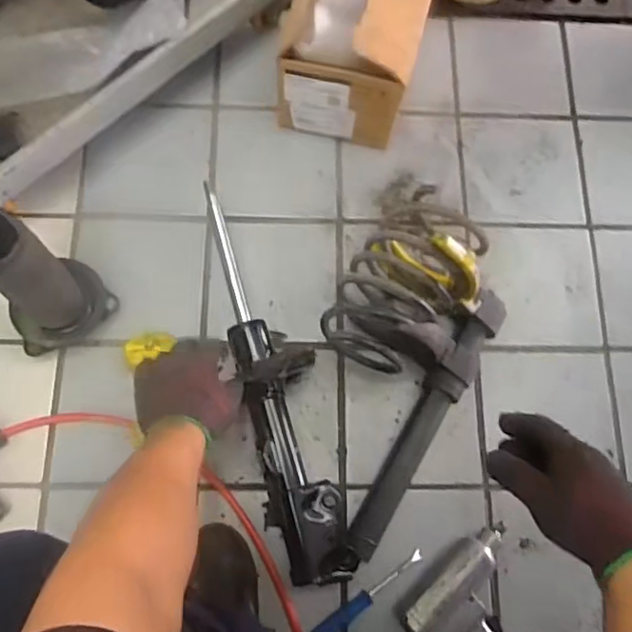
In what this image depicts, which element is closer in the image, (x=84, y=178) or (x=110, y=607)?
(x=110, y=607)

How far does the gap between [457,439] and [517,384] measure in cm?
16.0

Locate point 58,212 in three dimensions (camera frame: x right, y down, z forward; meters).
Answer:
(-0.411, -0.165, 1.037)

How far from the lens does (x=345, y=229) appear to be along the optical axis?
1.053 meters

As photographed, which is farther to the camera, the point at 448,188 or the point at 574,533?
the point at 448,188

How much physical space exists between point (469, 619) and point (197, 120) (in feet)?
2.877

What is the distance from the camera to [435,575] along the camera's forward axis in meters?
0.901

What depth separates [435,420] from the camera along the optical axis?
94.5cm

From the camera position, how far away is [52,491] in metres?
0.927

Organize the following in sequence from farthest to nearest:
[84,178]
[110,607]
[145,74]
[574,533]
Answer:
[84,178], [145,74], [574,533], [110,607]

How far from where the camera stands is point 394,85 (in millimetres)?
950

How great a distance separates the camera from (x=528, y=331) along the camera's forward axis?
1047 millimetres

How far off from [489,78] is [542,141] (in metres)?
0.153

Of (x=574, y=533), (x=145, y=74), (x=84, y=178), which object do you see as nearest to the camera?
(x=574, y=533)

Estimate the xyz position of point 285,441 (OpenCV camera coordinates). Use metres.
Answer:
(-0.042, 0.168, 0.874)

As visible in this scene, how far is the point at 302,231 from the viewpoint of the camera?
1011 mm

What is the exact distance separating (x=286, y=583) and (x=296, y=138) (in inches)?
28.25

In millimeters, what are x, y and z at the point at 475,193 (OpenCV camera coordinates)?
(272, -209, 1110)

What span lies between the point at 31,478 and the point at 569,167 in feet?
3.325

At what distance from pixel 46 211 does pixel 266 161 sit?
0.365m

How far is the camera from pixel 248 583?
2.798ft

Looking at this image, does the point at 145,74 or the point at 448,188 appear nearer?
the point at 145,74

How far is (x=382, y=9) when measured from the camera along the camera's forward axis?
3.117ft
